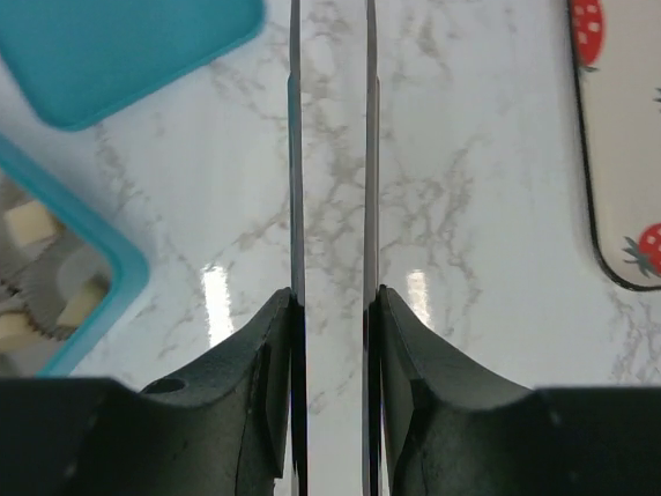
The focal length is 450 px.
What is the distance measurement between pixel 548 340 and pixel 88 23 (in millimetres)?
431

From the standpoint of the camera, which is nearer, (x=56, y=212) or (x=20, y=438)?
(x=20, y=438)

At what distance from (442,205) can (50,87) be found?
306 millimetres

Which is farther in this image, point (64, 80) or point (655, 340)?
point (655, 340)

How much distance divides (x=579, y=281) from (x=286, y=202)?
0.808 ft

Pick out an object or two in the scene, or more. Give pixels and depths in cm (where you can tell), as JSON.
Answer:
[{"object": "tray", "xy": [646, 137], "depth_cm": 36.5}, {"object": "box", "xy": [91, 253]}, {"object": "lid", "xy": [114, 35], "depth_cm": 33.5}]

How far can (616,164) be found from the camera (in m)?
0.363

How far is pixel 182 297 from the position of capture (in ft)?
1.121

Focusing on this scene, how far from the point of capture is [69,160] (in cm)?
33.5

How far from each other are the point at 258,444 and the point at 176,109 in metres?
0.312

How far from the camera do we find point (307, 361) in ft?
1.146

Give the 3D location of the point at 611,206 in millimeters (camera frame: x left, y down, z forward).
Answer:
(-230, -34, 362)

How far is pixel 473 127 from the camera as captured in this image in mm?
357

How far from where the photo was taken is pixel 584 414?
0.033 metres

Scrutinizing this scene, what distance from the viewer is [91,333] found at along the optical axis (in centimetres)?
30.1

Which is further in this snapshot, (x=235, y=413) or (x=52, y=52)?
(x=52, y=52)

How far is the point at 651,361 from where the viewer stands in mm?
370

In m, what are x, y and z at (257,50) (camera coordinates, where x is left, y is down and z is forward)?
(0.056, -0.151, 0.345)
